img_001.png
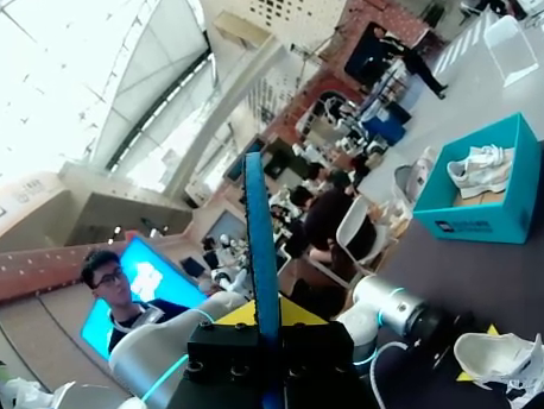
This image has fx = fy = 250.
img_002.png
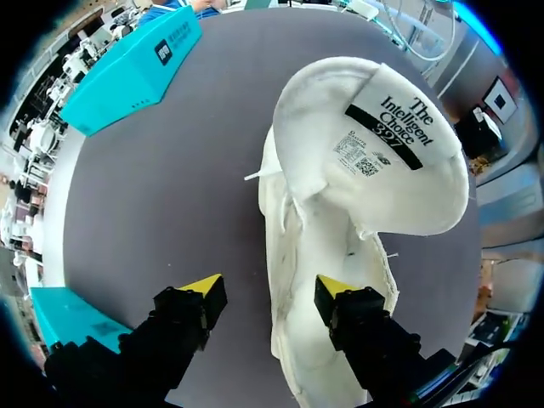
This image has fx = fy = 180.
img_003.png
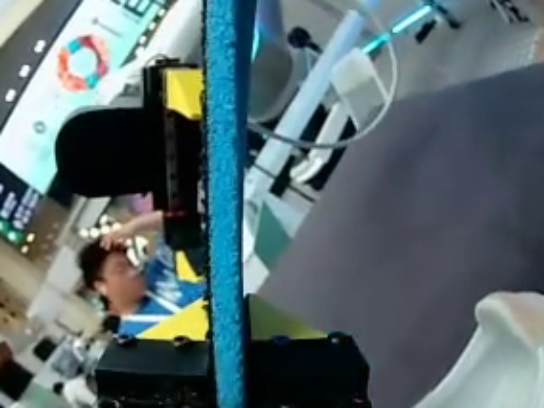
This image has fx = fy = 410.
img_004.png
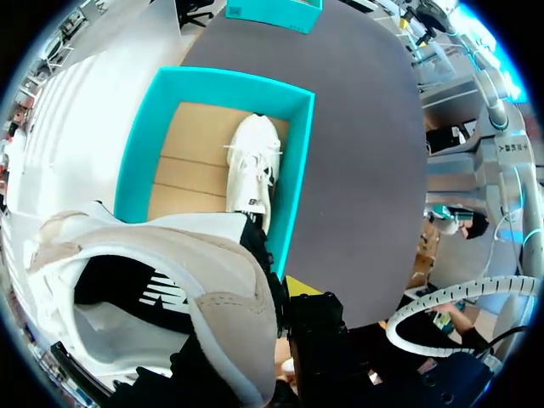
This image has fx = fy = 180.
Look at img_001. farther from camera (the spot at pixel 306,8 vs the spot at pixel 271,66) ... spot at pixel 271,66
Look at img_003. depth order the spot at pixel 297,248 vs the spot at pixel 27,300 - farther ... spot at pixel 27,300
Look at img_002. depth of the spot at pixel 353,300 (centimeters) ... 7
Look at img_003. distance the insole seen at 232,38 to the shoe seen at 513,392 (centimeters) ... 27
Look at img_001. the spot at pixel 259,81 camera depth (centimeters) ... 704
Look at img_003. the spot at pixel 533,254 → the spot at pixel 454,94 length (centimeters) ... 40
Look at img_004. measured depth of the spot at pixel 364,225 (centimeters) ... 47
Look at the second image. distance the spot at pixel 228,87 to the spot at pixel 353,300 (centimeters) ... 33
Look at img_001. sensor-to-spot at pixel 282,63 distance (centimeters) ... 666
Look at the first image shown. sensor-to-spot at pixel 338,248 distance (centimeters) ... 191
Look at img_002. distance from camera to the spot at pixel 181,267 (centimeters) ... 19
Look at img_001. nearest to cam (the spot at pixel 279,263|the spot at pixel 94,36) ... spot at pixel 279,263
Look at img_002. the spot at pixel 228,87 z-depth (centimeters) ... 25
